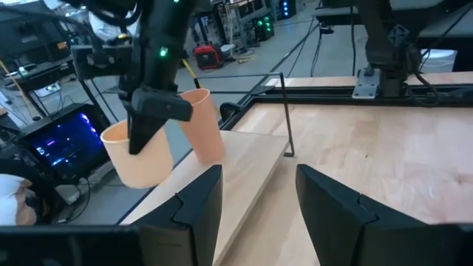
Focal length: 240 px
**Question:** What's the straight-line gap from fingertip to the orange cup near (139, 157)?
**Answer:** 24.8 centimetres

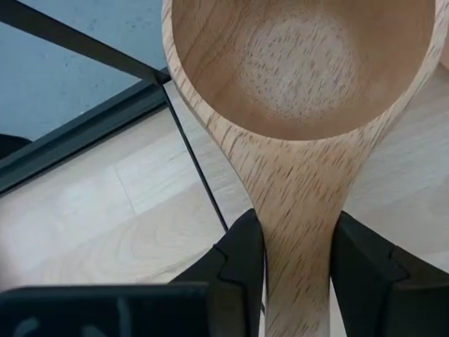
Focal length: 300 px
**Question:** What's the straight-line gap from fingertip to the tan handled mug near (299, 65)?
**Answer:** 6.5 centimetres

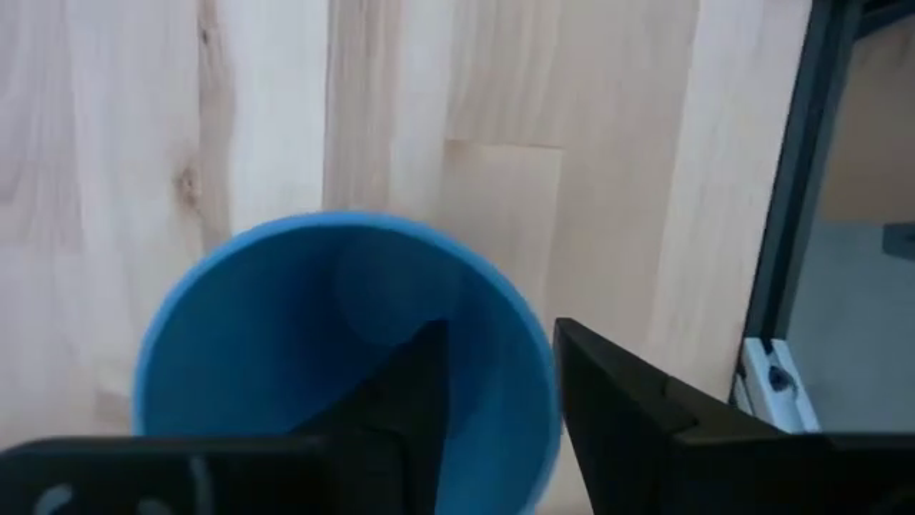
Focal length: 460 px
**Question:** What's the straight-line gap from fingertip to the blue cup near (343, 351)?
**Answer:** 8.4 centimetres

